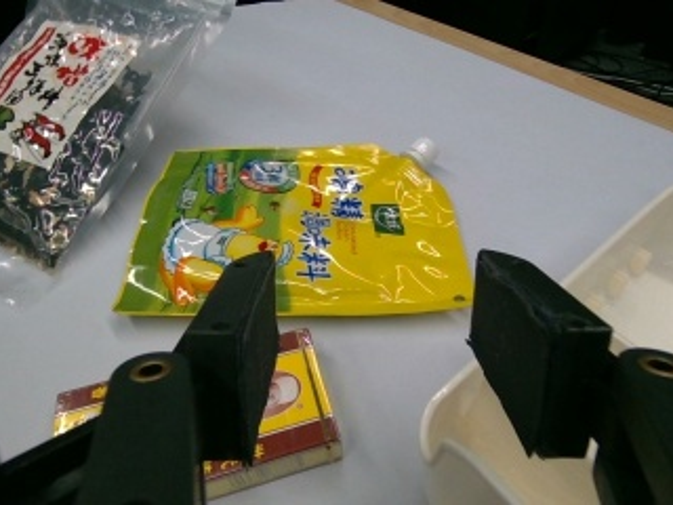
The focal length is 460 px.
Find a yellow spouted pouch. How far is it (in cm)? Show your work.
Position in the image: (335, 205)
Edge pixels: (139, 230), (459, 230)
Size in the image = 459 - 139 = 320 px
Physical size ≈ 20.1 cm
Depth = focal length * physical size / size in the image = 460 * 20.1 / 320 = 28.9 cm
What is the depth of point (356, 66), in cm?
46.1
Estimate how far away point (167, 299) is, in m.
0.258
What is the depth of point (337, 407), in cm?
22.3
